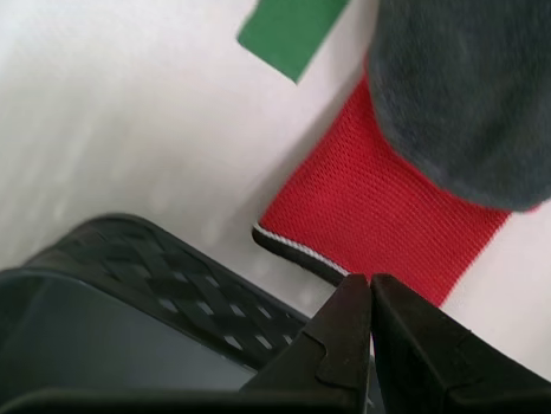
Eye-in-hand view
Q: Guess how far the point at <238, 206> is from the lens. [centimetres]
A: 18.3
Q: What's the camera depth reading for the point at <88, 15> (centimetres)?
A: 15.8
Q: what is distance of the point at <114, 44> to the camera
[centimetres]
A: 16.1
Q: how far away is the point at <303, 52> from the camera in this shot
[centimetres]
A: 16.1
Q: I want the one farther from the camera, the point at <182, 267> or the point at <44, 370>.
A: point at <44, 370>
